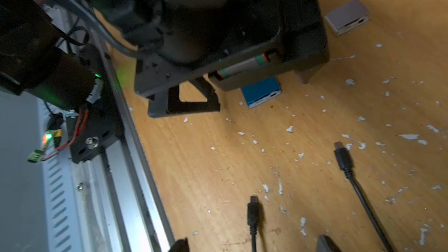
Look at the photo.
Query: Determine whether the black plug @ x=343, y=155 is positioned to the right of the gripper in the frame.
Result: yes
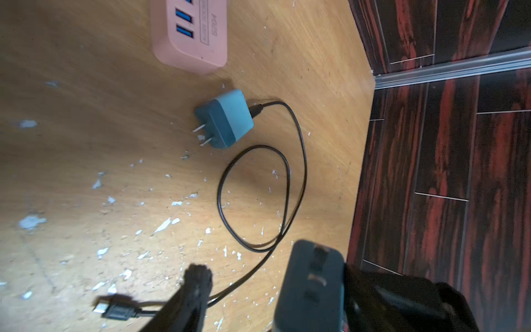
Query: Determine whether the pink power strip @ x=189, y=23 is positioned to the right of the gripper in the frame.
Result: no
